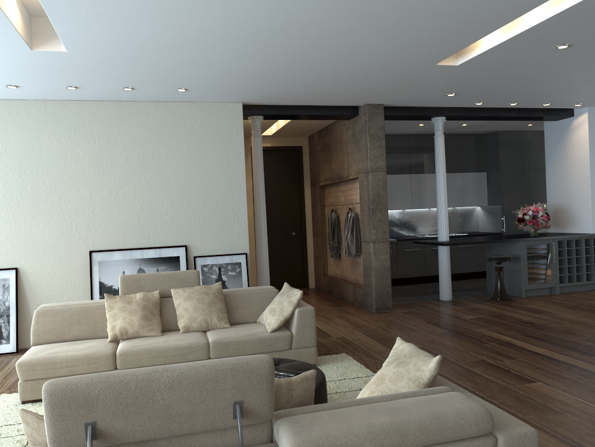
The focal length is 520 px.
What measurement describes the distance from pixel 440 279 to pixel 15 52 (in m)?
6.47

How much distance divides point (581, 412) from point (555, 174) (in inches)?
255

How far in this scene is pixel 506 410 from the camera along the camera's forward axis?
145 inches

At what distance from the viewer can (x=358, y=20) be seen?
413 centimetres

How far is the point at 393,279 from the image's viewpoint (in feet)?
32.7

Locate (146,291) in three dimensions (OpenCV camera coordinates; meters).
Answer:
(-1.50, 0.68, 5.12)

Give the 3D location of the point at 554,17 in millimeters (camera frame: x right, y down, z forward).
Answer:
(2131, -1707, 4281)

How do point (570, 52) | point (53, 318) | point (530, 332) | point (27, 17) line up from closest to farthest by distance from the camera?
point (27, 17) → point (53, 318) → point (570, 52) → point (530, 332)

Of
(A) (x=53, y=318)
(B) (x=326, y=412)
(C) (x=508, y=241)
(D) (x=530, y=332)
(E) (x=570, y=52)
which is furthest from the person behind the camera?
(C) (x=508, y=241)

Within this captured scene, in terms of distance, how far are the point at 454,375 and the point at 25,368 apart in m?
3.59

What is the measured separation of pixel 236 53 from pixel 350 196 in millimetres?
4023

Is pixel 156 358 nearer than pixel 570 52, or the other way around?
pixel 156 358

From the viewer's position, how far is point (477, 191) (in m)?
10.9

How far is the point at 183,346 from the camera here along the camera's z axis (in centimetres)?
453

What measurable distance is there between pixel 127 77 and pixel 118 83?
291mm

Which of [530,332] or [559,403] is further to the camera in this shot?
[530,332]

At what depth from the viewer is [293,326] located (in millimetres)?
4843

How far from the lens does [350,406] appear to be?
2.09 m

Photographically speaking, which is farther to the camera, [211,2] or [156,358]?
[156,358]

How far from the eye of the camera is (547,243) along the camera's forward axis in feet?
27.0

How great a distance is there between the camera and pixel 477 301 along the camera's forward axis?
314 inches

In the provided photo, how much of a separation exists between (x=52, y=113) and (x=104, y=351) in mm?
3349

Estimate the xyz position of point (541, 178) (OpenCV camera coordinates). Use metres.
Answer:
(5.13, -0.95, 10.82)
